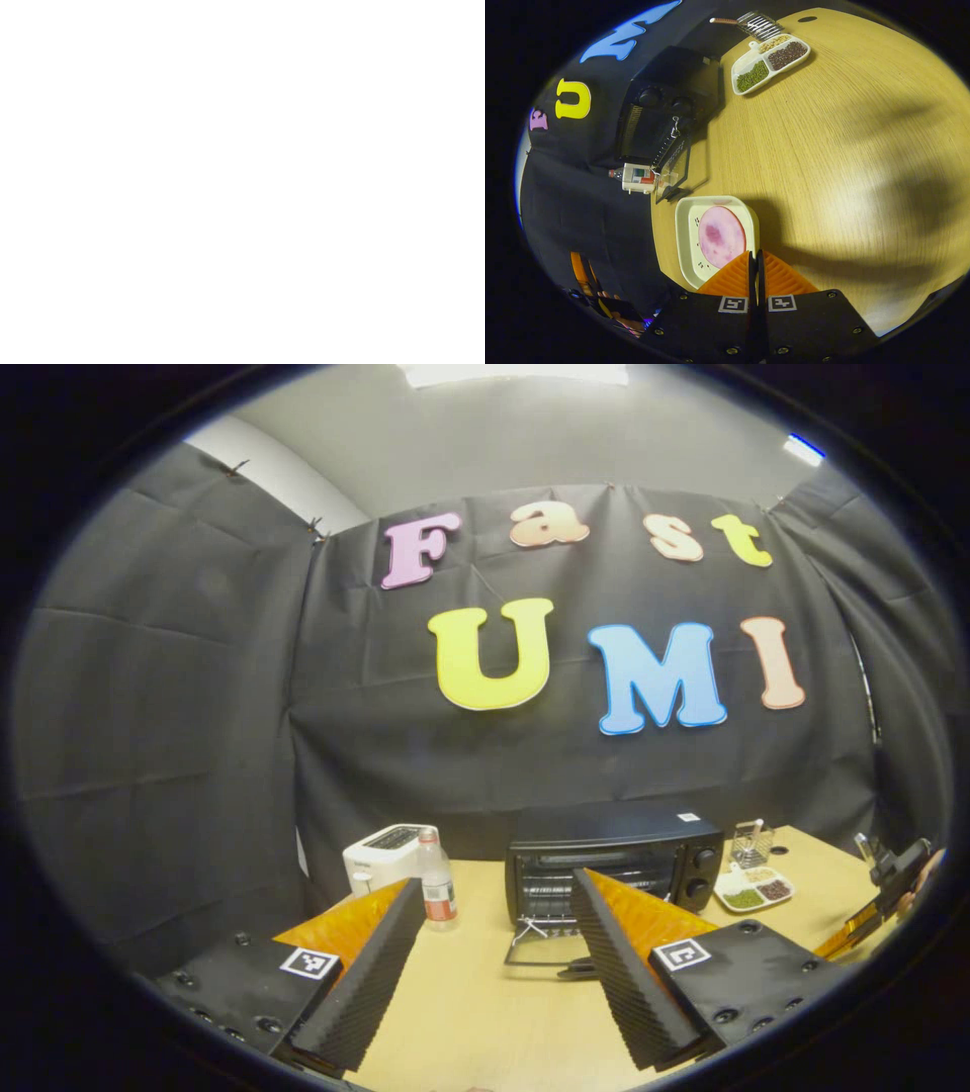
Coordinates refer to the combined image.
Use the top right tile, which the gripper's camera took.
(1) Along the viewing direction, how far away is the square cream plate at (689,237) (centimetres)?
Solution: About 23.5 centimetres.
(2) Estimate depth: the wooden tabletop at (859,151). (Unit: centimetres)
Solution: 10.1 centimetres, roughly.
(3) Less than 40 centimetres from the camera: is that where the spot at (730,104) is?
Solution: Yes.
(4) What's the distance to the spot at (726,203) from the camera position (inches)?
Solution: Roughly 6.9 inches.
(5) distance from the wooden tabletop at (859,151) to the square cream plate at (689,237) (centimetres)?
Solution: They're about 25.2 centimetres apart.
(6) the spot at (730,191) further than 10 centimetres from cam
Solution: Yes.
